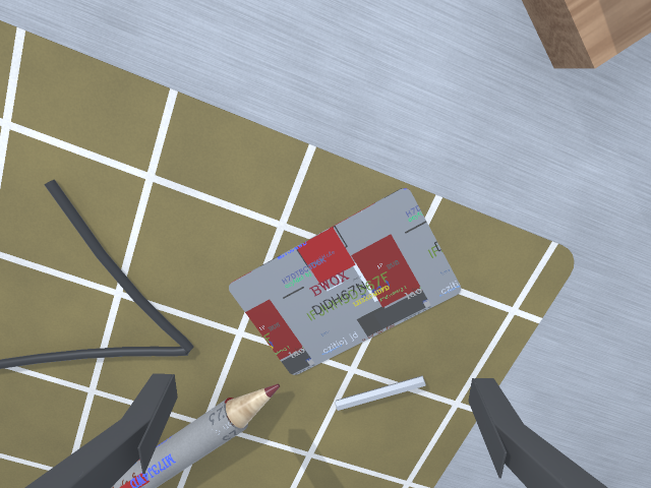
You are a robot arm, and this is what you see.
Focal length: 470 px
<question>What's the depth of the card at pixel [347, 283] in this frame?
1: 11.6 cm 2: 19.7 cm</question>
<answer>2</answer>
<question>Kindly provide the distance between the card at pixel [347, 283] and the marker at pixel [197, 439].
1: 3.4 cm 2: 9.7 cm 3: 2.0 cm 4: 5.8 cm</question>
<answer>2</answer>
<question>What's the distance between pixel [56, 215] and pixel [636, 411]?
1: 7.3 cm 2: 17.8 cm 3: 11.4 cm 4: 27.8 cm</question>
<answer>4</answer>
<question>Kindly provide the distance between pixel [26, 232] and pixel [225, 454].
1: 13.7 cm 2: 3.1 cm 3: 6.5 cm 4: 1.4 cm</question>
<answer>1</answer>
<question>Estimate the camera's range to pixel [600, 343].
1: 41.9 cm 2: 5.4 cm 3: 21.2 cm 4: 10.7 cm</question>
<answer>3</answer>
